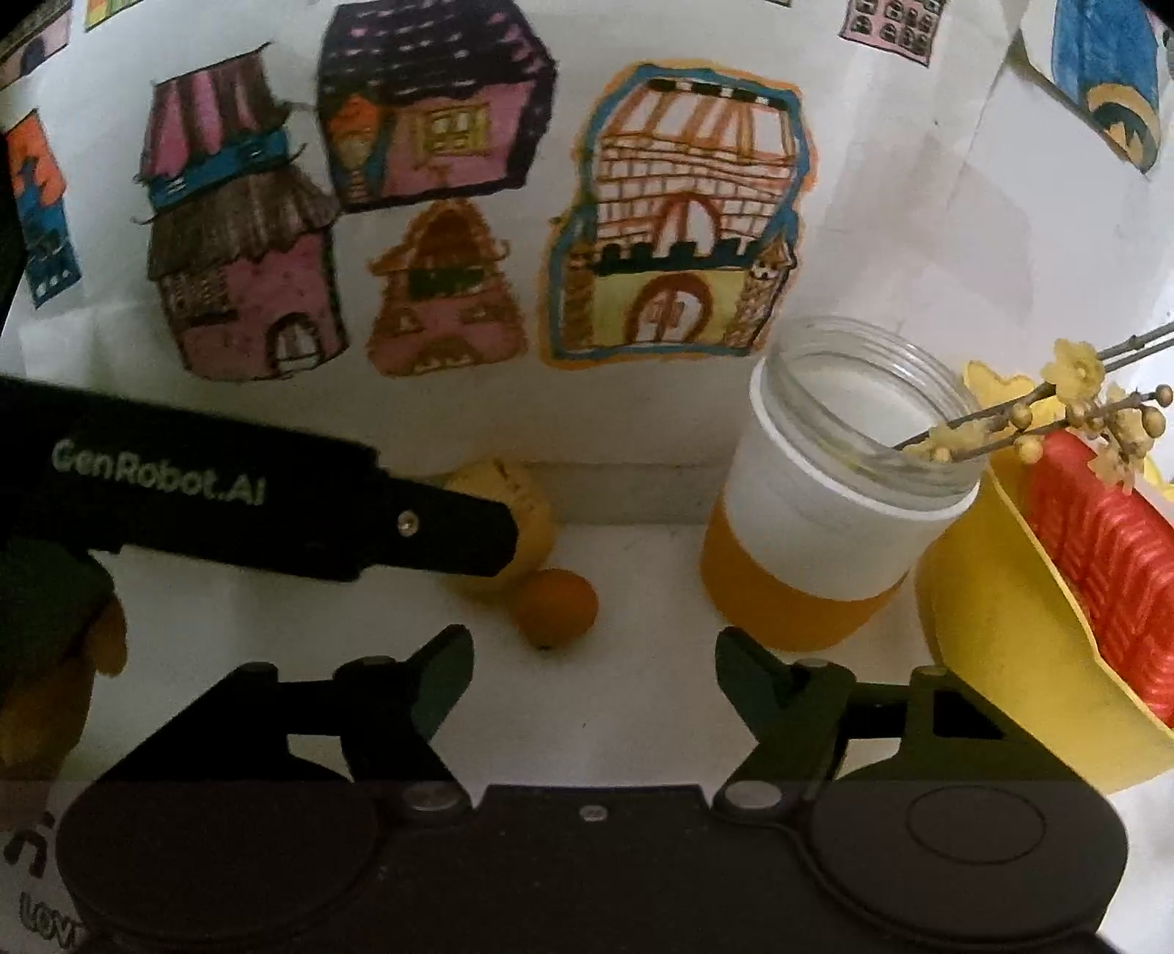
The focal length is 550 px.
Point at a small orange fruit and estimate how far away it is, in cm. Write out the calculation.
Location: (556, 604)
Edge pixels: (519, 628), (590, 584)
Size in the image = √((590 − 519)² + (628 − 584)²) = 84 px
Physical size ≈ 3.0 cm
Distance = focal length × physical size / size in the image = 550 × 3.0 / 84 = 19.6 cm
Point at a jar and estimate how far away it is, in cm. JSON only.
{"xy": [821, 521], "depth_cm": 15.3}
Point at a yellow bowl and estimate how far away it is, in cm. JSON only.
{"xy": [1004, 621], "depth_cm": 14.5}
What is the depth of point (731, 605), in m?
0.206
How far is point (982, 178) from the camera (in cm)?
13.8
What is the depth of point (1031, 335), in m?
0.192
